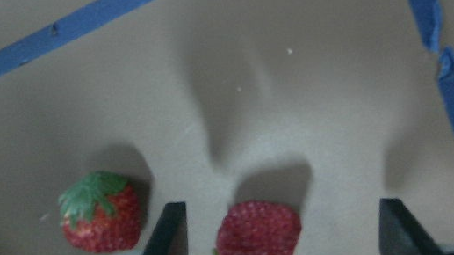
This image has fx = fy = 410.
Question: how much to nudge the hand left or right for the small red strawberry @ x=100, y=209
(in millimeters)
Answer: 71 mm left

